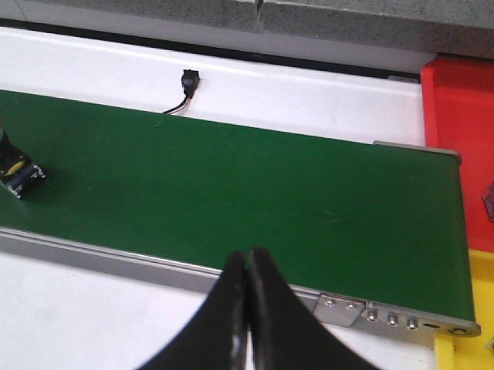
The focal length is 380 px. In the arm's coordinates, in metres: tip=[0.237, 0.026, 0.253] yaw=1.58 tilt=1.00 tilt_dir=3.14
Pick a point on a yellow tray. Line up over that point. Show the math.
Yellow tray: pixel (457, 354)
Where the gripper would land: below the picture
Offset right in the picture: about 0.171 m
Offset up in the picture: about 0.026 m
Picture right, in the arm's axes = (cos(yaw), sin(yaw)) = (cos(1.58), sin(1.58)) = (-0.009, 1.000)
Picture up, in the arm's axes = (-sin(yaw), cos(yaw)) = (-1.000, -0.009)
Move = offset right * picture right + offset up * picture up = 0.171 * (-0.009, 1.000) + 0.026 * (-1.000, -0.009) = (-0.028, 0.171) m
Target = tip + move = (0.237, 0.026) + (-0.028, 0.171) = (0.209, 0.197) m
Length of the move = sqrt((-0.028)^2 + 0.171^2) = 0.173 m
Lined up to begin with (within 0.02 m)? 0.173 >= 0.02, so no
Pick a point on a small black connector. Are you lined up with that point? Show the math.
Small black connector: pixel (191, 76)
Where the gripper would land: below the picture
Offset right in the picture: about -0.073 m
Offset up in the picture: about 0.358 m
Picture right, in the arm's axes = (cos(yaw), sin(yaw)) = (cos(1.58), sin(1.58)) = (-0.009, 1.000)
Picture up, in the arm's axes = (-sin(yaw), cos(yaw)) = (-1.000, -0.009)
Move = offset right * picture right + offset up * picture up = -0.073 * (-0.009, 1.000) + 0.358 * (-1.000, -0.009) = (-0.357, -0.076) m
Target = tip + move = (0.237, 0.026) + (-0.357, -0.076) = (-0.120, -0.050) m
Length of the move = sqrt((-0.357)^2 + (-0.076)^2) = 0.365 m
Lined up (within 0.02 m)? 0.365 >= 0.02, so no
